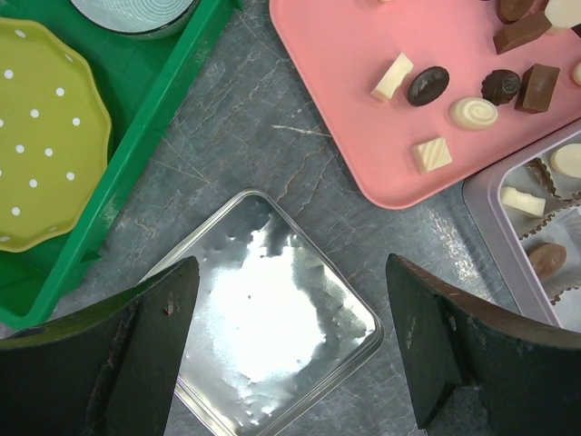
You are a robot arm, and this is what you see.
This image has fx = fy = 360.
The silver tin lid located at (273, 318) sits 32.4 centimeters from the camera.
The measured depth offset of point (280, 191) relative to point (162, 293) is 20.8 centimeters.
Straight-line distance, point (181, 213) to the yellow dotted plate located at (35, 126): 14.7 centimeters.
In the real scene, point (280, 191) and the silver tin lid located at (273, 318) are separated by 11.5 centimeters, point to point.
